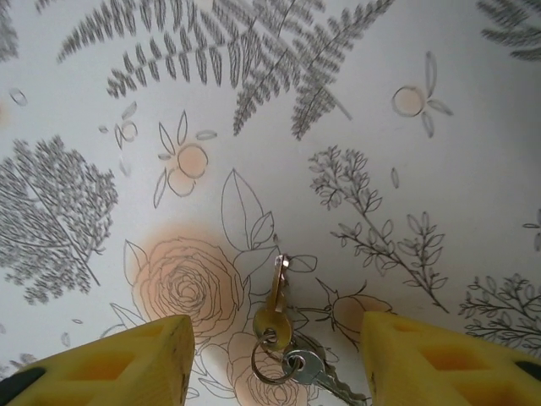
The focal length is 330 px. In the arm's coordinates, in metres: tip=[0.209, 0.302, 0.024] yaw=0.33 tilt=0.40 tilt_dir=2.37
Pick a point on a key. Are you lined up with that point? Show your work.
Key: at (314, 371)
Where the gripper would land: (282, 314)
Error right in the image ≈ 0.009 m
Error up in the image ≈ -0.019 m
Image right, in the arm's axes = (cos(yaw), sin(yaw)) = (cos(0.33), sin(0.33)) = (0.946, 0.324)
Image up, in the arm's axes = (-sin(yaw), cos(yaw)) = (-0.324, 0.946)
Move = error right × image right + error up × image up = 0.009 × (0.946, 0.324) + (-0.019) × (-0.324, 0.946) = (0.015, -0.015) m
Target = tip + move = (0.209, 0.302) + (0.015, -0.015) = (0.224, 0.287) m
Distance to move = √(0.015² + (-0.015)²) = 0.021 m
Lined up (within 0.02 m)? 0.021 ≥ 0.02, so no
